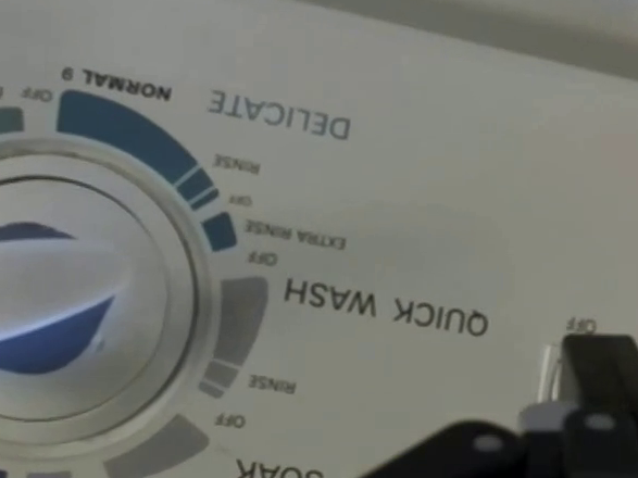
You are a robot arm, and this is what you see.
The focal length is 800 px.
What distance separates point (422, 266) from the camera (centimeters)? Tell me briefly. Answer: 18.5 centimetres.
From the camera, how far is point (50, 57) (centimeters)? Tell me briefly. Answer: Approximately 19.4 centimetres.
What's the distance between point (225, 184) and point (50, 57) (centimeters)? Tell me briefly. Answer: 4.7 centimetres
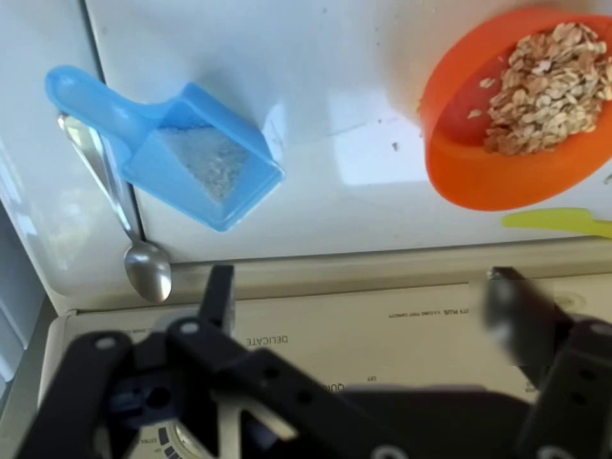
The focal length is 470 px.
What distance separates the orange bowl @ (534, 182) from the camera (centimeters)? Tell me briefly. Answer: 30.7 centimetres.
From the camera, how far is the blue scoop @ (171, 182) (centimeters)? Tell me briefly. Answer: Approximately 27.1 centimetres.
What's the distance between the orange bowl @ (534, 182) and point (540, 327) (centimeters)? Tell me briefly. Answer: 19.9 centimetres
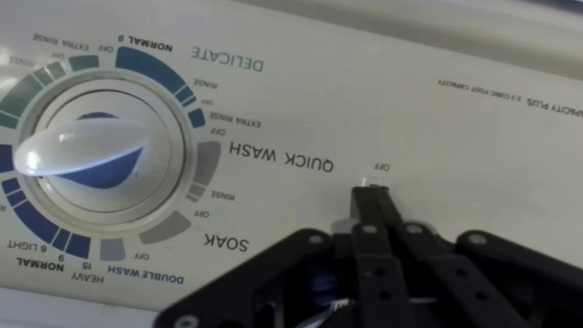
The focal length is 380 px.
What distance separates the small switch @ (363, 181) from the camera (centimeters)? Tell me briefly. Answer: 17.6 centimetres.
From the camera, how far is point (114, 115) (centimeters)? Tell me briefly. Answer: Approximately 16.5 centimetres.
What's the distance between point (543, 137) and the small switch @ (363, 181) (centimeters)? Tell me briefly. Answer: 9.4 centimetres
